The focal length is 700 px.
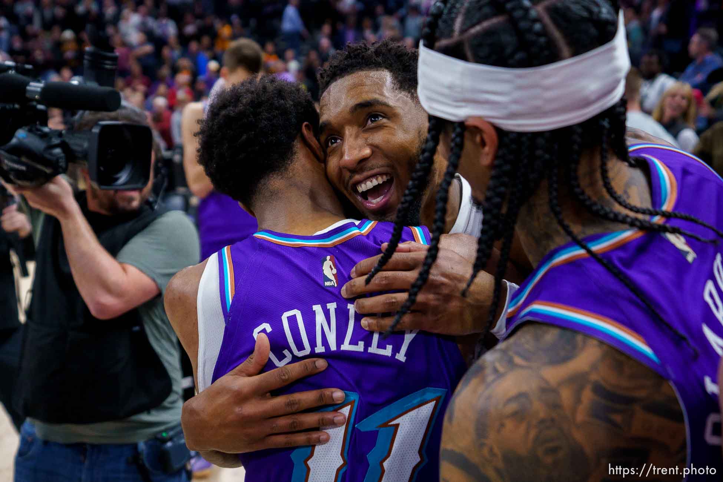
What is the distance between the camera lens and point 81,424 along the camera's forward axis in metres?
2.27

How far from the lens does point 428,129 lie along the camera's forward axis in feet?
4.13

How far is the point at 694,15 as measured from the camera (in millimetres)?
10359

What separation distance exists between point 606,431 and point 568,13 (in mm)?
648

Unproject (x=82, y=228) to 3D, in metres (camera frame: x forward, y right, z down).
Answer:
(2.26, -0.90, -0.04)

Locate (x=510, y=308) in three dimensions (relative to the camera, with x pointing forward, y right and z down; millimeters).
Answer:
(1239, 265, 120)

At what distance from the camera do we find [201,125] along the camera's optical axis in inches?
84.6

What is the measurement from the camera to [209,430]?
1623 mm

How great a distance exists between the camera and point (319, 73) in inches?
88.7

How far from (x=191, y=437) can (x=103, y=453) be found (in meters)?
0.81

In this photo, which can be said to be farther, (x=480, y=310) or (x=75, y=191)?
(x=75, y=191)

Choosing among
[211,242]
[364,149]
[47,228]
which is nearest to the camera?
[364,149]

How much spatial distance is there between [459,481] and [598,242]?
1.47 feet

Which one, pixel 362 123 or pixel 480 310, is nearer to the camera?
pixel 480 310

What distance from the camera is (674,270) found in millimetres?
1120

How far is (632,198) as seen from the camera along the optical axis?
122 cm

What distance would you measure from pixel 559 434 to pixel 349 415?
605 mm

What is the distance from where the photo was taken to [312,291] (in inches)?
60.8

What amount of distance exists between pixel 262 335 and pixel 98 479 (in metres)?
1.16

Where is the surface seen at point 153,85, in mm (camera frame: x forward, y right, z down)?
(14680, -4378, -3284)

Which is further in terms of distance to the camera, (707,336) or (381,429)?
(381,429)

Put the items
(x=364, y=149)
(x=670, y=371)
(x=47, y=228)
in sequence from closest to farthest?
(x=670, y=371) → (x=364, y=149) → (x=47, y=228)

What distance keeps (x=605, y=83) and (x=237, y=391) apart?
0.99 metres
